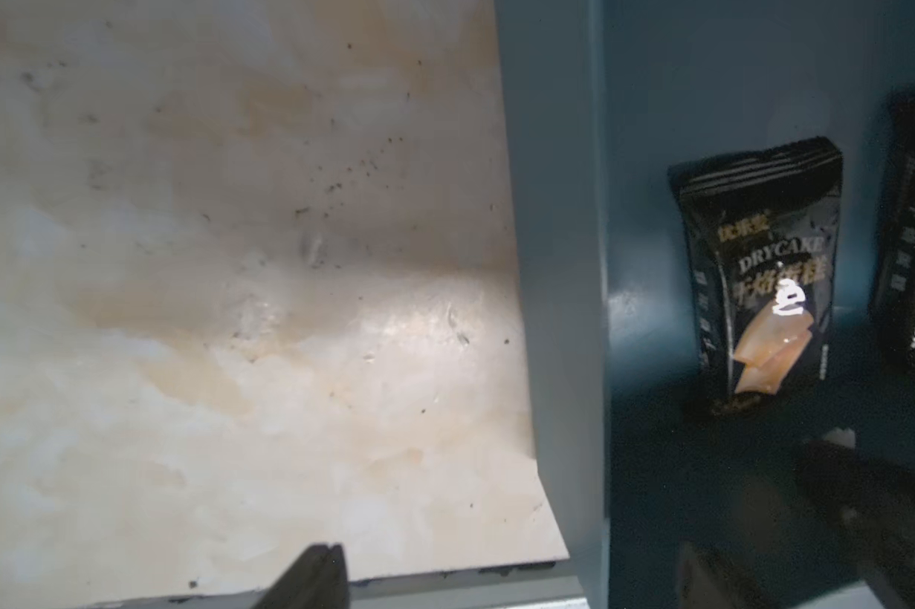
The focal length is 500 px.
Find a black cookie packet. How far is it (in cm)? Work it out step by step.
Pixel: (757, 199)
Edge pixels: (753, 152), (788, 394)
Span in pixels = √((788 − 753)² + (394 − 152)²) = 245 px
Real span ≈ 7.7 cm
Depth = focal length × real span / span in pixels = 500 × 7.7 / 245 = 15.7 cm
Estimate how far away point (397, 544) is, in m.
0.17
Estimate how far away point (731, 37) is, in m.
0.14
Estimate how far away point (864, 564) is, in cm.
10.2
